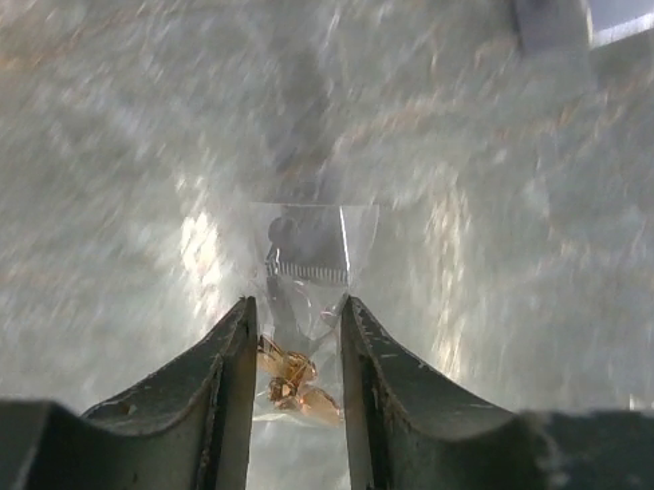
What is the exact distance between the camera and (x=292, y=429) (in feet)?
0.595

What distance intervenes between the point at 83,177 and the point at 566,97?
0.144 meters

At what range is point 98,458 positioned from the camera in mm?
41

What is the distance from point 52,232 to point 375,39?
114 mm

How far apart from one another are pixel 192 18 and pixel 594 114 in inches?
4.66

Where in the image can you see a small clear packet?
(304, 273)

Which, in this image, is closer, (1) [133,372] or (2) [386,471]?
(2) [386,471]

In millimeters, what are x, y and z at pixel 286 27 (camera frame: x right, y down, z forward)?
(-12, -61, 146)

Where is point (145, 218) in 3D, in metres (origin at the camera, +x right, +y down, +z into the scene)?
(-0.056, -0.008, 0.160)

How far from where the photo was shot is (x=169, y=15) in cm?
14.5

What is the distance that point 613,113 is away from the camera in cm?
15.4

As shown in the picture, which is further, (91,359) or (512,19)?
(91,359)

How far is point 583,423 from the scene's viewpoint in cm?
3.4

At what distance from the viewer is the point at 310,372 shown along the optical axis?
14.5 centimetres

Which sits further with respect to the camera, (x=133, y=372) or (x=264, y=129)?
(x=133, y=372)

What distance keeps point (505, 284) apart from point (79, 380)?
0.145 meters

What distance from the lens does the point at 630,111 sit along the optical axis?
154 millimetres

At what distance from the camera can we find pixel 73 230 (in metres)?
0.161
